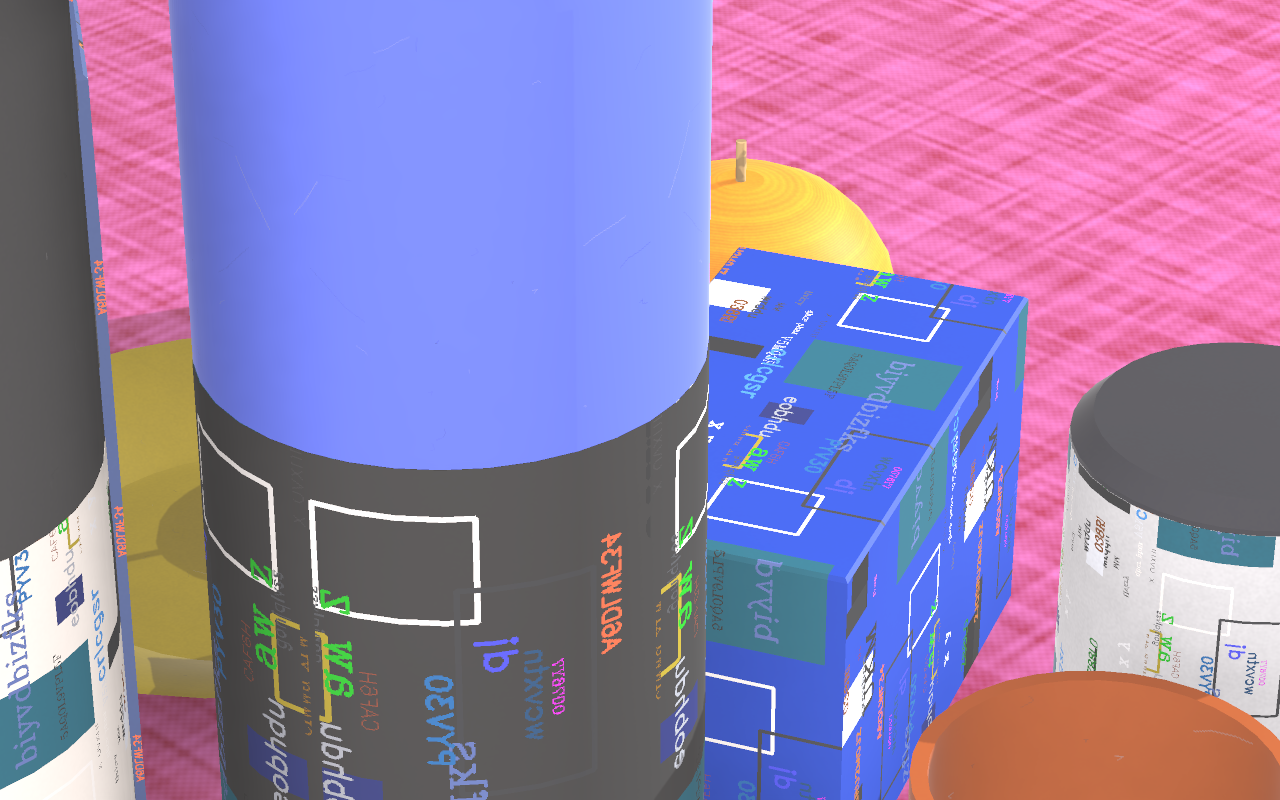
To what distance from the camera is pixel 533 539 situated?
594 millimetres

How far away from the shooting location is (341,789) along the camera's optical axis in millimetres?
621

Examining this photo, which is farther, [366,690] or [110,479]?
[110,479]

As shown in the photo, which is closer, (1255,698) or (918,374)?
(1255,698)

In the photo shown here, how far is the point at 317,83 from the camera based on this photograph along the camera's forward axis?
0.555 metres

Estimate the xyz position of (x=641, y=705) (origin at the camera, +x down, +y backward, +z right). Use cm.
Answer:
(5.2, -62.5, 0.0)

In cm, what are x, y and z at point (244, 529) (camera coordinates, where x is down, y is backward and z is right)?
(2.2, -60.9, -6.6)

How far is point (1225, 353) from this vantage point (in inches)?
27.06

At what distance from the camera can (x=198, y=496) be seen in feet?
2.856

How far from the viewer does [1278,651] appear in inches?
25.66

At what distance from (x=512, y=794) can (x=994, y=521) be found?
21.9 centimetres

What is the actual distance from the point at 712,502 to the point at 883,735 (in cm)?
6.5

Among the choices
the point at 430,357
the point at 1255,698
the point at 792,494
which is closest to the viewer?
the point at 430,357

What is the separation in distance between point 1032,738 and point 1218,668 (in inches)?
1.44

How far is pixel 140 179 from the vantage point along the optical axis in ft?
3.377

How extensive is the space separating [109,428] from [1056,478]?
280 mm

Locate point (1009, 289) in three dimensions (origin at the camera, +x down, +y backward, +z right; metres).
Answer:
(-0.029, -0.972, 0.098)

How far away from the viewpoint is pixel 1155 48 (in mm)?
1108

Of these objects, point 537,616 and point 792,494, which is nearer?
point 537,616

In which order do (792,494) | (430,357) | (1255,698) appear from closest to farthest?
(430,357)
(1255,698)
(792,494)

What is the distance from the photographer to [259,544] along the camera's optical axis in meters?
0.607

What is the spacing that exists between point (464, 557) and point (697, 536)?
5.2 cm

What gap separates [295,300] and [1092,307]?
42.4cm
